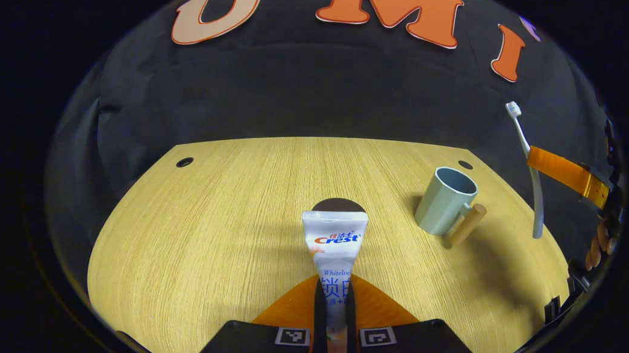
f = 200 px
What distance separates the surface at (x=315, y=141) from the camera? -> approximately 56.8 centimetres
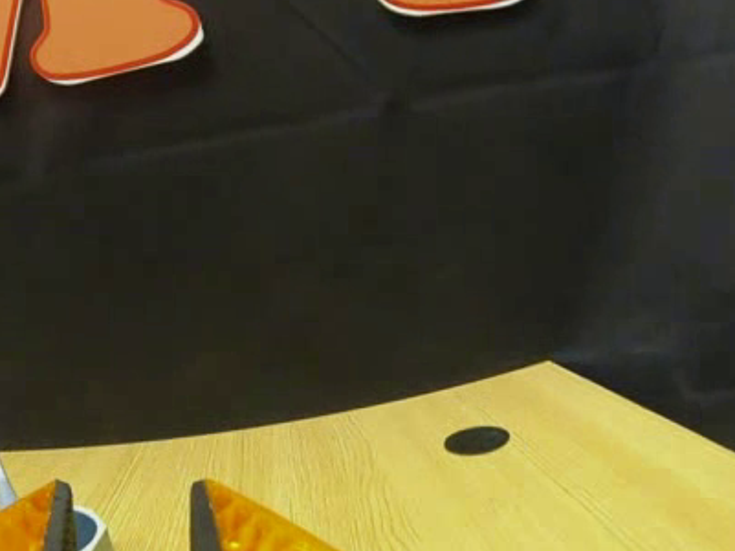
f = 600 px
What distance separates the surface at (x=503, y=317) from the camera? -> approximately 56.9 centimetres
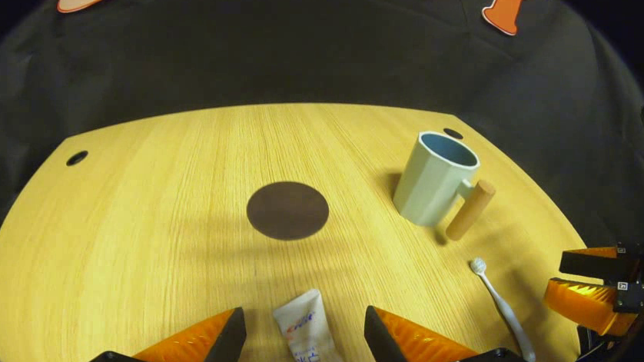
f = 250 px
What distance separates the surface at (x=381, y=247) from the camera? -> approximately 22.1 centimetres
